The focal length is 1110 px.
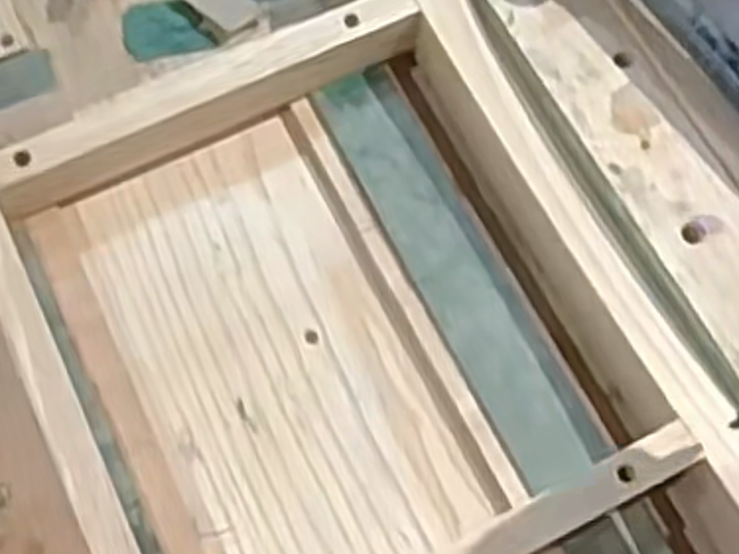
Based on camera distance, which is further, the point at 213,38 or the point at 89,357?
the point at 213,38

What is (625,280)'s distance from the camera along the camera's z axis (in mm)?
565

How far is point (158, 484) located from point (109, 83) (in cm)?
24.3

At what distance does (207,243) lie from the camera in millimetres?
604

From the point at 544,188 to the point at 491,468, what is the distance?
14.4cm

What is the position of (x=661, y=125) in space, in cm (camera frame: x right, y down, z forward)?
(15.2, -8.0, 58.9)

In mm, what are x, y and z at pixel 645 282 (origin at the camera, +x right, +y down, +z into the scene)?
(135, 2, 564)

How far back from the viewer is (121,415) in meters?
0.56

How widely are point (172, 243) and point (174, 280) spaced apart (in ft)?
0.07

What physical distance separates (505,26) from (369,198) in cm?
11.9

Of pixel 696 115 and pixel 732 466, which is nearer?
pixel 732 466

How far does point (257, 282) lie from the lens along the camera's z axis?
0.60m

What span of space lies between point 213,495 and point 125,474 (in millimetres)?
45

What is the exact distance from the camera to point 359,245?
605 millimetres

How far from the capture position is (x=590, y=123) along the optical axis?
585 mm

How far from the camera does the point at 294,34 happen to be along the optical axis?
0.59 meters

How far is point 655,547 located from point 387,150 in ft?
0.80

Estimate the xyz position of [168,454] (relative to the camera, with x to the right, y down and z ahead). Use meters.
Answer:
(-0.101, 0.089, 0.559)

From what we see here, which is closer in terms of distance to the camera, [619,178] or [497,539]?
[497,539]

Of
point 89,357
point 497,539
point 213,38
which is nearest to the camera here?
point 497,539

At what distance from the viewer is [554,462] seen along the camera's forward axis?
572 mm

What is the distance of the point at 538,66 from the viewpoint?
59.3 cm

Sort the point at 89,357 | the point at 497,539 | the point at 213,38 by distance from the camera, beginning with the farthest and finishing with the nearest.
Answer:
the point at 213,38
the point at 89,357
the point at 497,539
